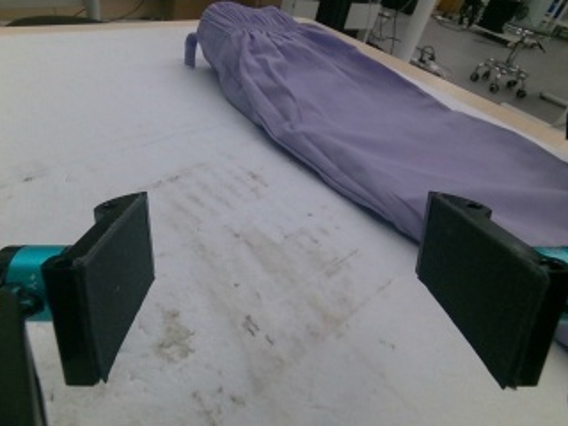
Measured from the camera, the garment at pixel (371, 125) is 32.4 cm away.
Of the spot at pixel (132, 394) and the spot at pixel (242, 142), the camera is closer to the spot at pixel (132, 394).
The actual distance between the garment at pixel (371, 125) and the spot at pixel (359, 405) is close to 23.4 cm.
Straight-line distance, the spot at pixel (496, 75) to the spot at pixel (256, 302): 345.2 cm.
